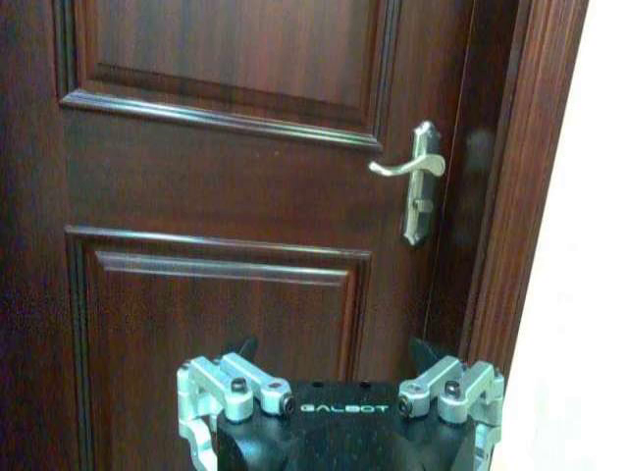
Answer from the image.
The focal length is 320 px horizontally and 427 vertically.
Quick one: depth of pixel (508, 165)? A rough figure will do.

41 cm

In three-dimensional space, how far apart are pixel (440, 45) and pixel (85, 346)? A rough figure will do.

63 cm

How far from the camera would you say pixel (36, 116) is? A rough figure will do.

41 cm

